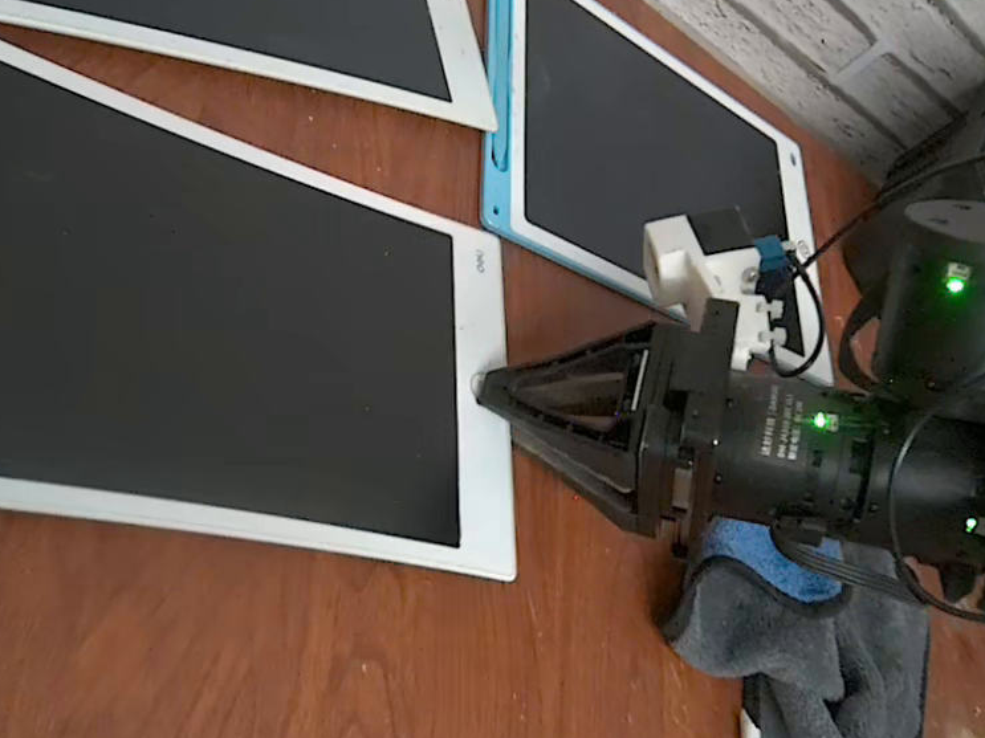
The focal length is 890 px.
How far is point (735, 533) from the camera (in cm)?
43.2
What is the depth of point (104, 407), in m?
0.294
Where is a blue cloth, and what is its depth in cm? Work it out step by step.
Pixel: (744, 551)
Opposite edges: (707, 531), (842, 589)
Span in pixels = sqrt((842 - 707)^2 + (589 - 531)^2) = 147 px
True span ≈ 7.4 cm
Depth = focal length * true span / span in pixels = 890 * 7.4 / 147 = 44.8 cm
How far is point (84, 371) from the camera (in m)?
0.294
